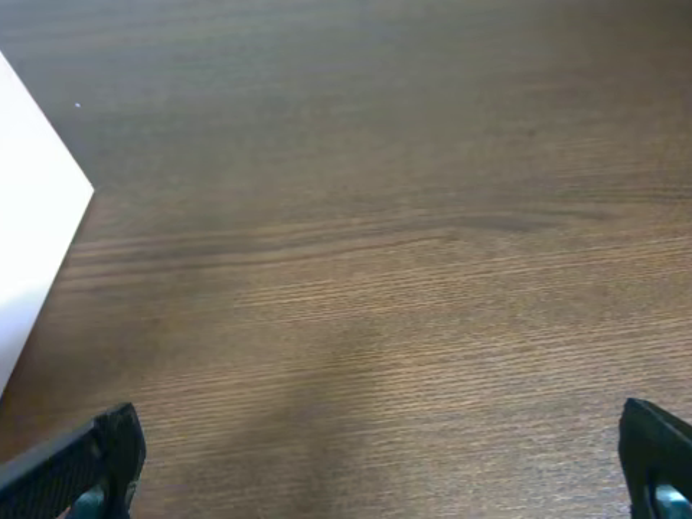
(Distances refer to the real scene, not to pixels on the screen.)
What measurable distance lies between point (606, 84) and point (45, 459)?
1.341 feet

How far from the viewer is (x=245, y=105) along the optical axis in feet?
1.19

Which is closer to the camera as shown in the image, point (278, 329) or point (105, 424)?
point (105, 424)

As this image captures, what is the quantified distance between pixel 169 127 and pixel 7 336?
18.5cm

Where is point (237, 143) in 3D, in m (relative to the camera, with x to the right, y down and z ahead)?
(-0.077, -0.083, 0.336)

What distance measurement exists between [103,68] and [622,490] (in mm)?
474

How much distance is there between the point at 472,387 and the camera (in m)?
0.21

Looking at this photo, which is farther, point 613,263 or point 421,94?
point 421,94

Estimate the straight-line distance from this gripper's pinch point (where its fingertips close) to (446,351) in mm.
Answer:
140

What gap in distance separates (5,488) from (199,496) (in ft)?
0.47

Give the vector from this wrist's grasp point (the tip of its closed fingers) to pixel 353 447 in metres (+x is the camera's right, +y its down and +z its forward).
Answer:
(-0.001, 0.047, 0.108)

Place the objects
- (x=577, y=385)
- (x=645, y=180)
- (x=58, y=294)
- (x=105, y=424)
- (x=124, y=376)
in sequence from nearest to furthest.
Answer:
(x=105, y=424) < (x=577, y=385) < (x=124, y=376) < (x=58, y=294) < (x=645, y=180)

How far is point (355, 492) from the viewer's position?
0.19 m

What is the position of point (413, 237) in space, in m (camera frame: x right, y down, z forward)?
(0.040, -0.013, 0.273)

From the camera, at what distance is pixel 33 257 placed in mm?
252

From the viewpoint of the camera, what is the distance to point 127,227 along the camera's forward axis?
29.3 cm

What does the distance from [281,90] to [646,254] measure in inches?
11.15

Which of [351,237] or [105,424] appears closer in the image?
[105,424]

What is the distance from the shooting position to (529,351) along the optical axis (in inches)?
8.81

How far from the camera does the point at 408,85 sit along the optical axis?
366 millimetres

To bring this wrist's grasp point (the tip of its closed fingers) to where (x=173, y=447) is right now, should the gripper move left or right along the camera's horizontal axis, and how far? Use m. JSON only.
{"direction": "left", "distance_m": 0.080}

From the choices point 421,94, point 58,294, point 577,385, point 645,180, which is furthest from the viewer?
point 421,94

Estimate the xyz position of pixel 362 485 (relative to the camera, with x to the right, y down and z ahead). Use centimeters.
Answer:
(0.7, 9.4, 19.4)

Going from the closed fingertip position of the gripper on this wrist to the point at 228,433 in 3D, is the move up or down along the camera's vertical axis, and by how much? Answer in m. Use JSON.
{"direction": "down", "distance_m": 0.043}

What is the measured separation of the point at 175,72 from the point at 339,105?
153 millimetres

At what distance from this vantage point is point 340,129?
33.8cm

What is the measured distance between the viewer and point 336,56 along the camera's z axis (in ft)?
1.31
